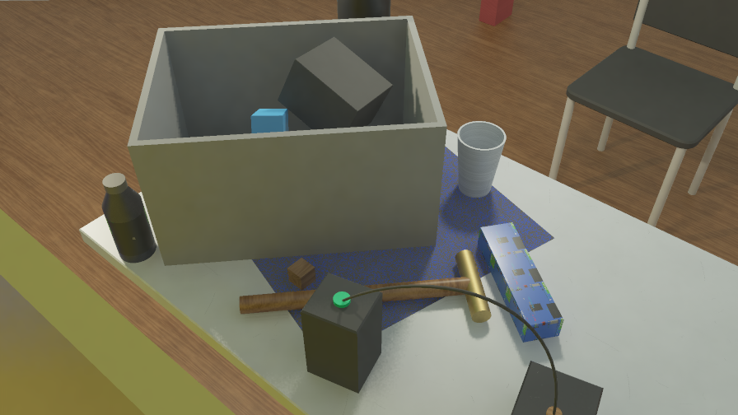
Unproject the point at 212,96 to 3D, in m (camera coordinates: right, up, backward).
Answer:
(-0.262, 0.186, -1.130)

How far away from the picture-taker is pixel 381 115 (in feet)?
3.909

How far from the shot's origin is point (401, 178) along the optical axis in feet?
2.989

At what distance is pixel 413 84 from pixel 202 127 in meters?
0.384

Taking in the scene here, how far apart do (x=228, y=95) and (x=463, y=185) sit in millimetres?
420

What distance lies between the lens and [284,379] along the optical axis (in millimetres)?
842

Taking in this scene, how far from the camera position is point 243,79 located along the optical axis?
111.4 centimetres

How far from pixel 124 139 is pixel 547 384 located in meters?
2.382

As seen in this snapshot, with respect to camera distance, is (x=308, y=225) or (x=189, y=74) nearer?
(x=308, y=225)

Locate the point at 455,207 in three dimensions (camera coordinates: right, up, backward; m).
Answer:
(0.138, 0.001, -1.071)

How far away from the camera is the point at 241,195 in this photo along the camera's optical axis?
2.964 ft

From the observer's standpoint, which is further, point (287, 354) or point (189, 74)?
point (189, 74)

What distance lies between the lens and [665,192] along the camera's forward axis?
212.6 cm

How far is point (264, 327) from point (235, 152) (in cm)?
23.6

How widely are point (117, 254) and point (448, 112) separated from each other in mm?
2084

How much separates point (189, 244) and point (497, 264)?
43.5cm

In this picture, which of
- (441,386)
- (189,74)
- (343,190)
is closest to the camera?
(441,386)

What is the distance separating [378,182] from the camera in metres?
0.912

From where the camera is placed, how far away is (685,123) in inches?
80.86

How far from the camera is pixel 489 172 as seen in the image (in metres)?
1.048

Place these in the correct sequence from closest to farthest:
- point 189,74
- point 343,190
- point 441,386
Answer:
point 441,386
point 343,190
point 189,74

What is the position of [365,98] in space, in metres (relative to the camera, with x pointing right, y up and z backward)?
(-0.005, 0.157, -0.969)
